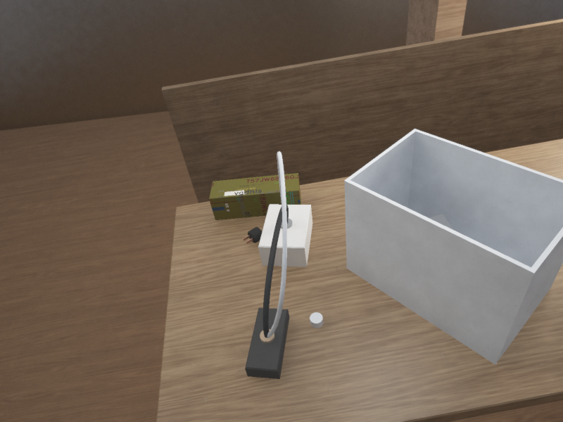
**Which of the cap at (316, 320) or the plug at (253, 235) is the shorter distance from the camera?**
cap

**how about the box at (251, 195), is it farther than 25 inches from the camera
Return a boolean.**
true

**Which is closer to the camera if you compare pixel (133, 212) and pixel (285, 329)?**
pixel (285, 329)

